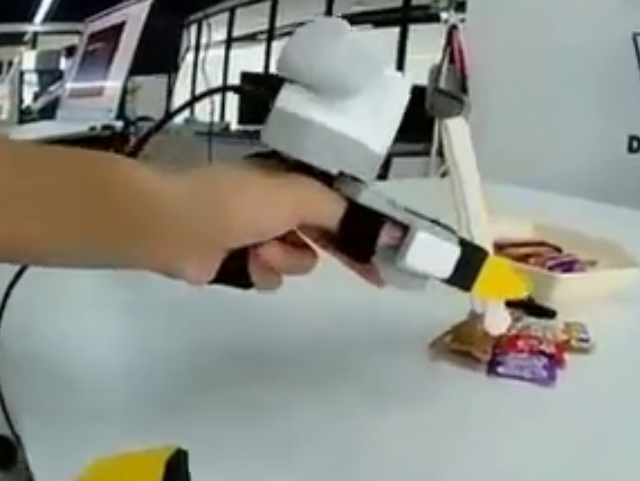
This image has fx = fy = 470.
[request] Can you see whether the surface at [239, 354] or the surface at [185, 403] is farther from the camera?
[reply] surface at [239, 354]
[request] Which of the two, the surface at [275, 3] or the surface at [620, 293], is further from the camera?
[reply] surface at [275, 3]
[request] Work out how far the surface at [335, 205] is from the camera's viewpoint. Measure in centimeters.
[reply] 23.2
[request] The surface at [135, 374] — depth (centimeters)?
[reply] 26.3
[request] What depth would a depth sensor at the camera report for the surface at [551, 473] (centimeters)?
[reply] 17.6
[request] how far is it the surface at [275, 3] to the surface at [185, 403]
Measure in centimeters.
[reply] 524.9
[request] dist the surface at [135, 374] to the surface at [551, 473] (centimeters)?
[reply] 23.2
